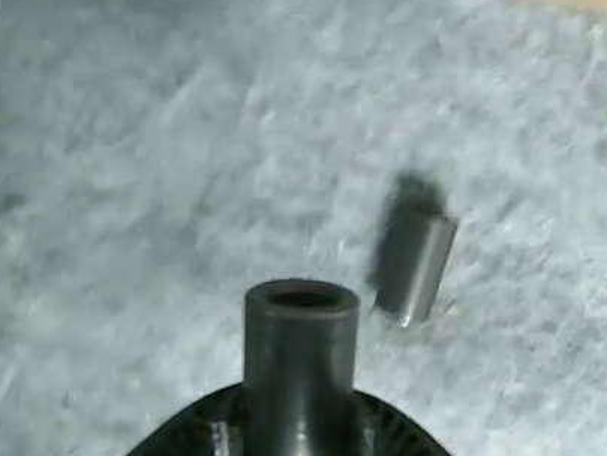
What's the spatial distance between the dark sleeve @ (302, 371) and the surface at (522, 218)?
Answer: approximately 13.1 centimetres
Distance from camera to the dark sleeve @ (302, 371): does it exceed 6 centimetres? (Y/N)
Answer: Y
I'd like the distance from the camera to the surface at (285, 197).
Answer: approximately 21.1 centimetres
